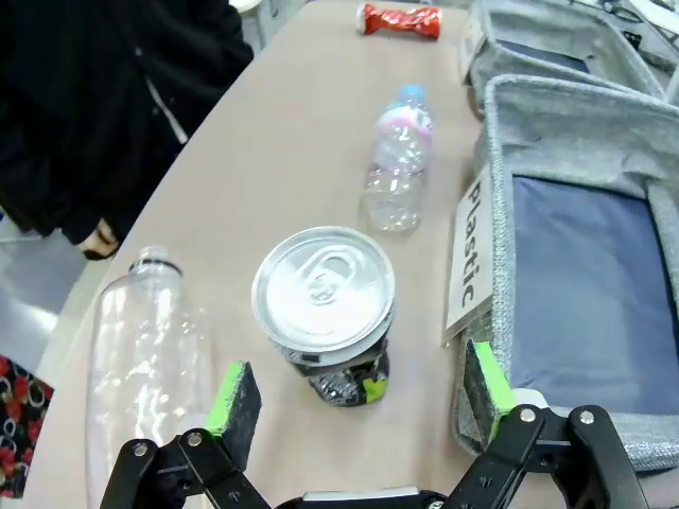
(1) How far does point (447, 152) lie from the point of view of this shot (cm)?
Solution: Roughly 36.3cm from the viewpoint.
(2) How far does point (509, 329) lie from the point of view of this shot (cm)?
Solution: Roughly 17.5cm from the viewpoint.
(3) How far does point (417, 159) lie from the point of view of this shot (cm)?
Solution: Roughly 30.5cm from the viewpoint.
